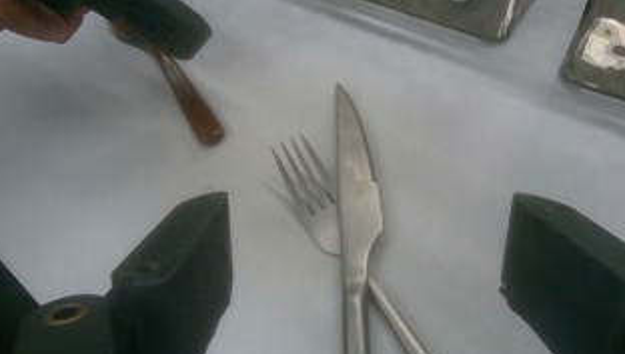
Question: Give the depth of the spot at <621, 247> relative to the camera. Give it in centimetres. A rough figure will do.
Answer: 7

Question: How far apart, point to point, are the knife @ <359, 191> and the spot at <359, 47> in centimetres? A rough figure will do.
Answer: 11

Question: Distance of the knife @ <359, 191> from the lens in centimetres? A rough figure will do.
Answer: 21

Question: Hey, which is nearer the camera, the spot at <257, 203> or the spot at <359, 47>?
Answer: spot at <257, 203>

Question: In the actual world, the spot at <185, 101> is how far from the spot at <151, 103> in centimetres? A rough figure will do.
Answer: 3

